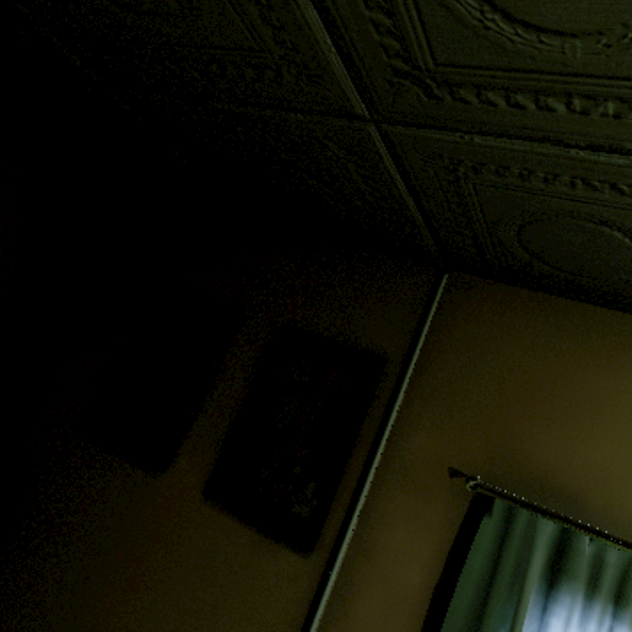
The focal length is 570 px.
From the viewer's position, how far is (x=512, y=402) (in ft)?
6.19

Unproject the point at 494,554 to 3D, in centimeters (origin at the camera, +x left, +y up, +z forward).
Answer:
(-54, -70, 173)

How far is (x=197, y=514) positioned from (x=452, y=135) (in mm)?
1666

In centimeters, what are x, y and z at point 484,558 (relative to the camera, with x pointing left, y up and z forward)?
(-51, -71, 174)

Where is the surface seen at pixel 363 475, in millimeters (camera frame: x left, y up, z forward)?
(-181, -535, 2026)

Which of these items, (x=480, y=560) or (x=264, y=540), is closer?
(x=480, y=560)

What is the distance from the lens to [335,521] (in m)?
2.02

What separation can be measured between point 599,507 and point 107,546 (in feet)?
5.81

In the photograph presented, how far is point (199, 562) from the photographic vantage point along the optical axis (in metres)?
2.18

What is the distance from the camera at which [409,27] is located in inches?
39.8

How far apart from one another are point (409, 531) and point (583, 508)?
0.55 meters

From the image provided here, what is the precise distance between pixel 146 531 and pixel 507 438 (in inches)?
54.4

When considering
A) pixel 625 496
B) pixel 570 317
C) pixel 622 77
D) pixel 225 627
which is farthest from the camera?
pixel 225 627

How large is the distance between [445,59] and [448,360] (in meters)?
1.21

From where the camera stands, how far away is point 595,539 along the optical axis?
1.61 m

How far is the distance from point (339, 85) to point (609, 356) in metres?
1.25

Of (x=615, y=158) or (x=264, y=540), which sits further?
(x=264, y=540)

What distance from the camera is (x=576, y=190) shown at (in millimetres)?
1273

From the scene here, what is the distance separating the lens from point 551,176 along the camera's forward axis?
1263 mm

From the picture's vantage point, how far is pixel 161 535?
7.47ft

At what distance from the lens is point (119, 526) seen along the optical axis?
237 centimetres

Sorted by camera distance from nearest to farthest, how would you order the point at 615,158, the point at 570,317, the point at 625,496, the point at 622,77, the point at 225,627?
the point at 622,77 < the point at 615,158 < the point at 625,496 < the point at 570,317 < the point at 225,627
